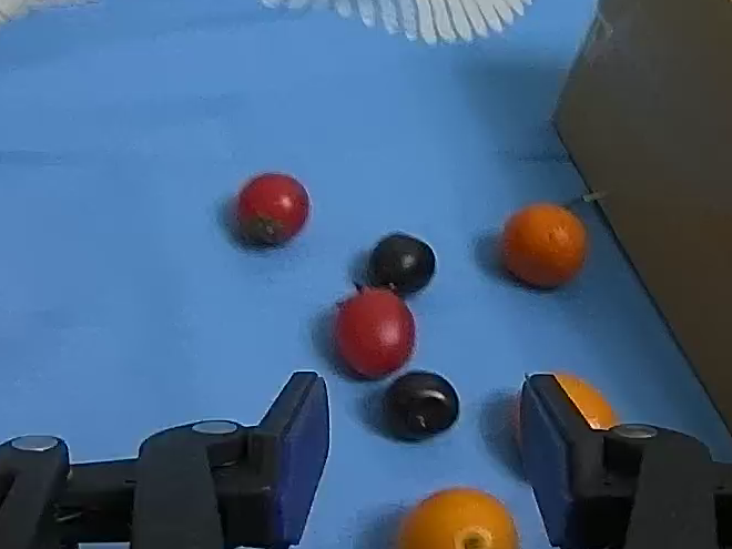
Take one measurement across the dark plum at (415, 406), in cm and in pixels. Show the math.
Physical span ≈ 2.5 cm
Endpoints: (389, 417), (455, 390)
Apparent span = √((455 − 389)² + (417 − 390)²) = 71 px
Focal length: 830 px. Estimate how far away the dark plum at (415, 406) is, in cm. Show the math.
Depth = focal length × physical span / apparent span = 830 × 2.5 / 71 = 29.2 cm
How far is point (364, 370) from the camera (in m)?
0.305
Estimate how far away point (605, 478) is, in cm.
10.0
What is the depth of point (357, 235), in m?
0.373
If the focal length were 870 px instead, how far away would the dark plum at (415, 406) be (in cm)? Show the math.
Depth = focal length × physical span / apparent span = 870 × 2.5 / 71 = 30.6 cm
